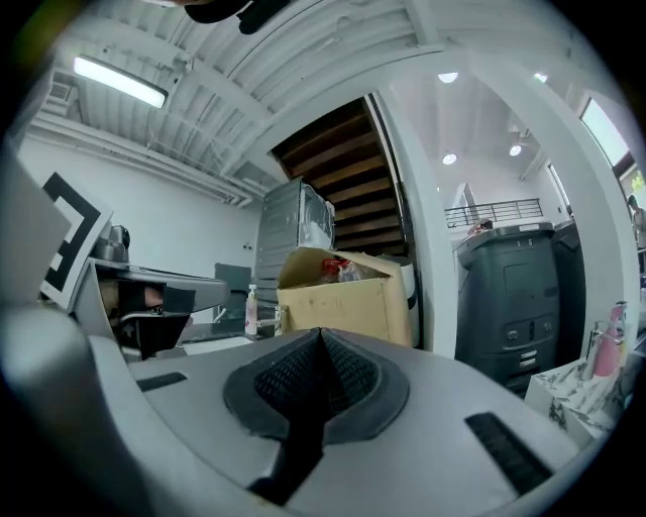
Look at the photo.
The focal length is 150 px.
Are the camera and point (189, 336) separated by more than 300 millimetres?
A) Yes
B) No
A)
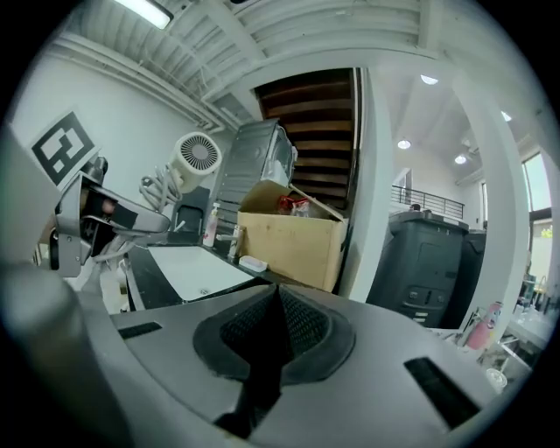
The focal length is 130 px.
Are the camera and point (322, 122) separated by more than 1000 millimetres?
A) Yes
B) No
A)
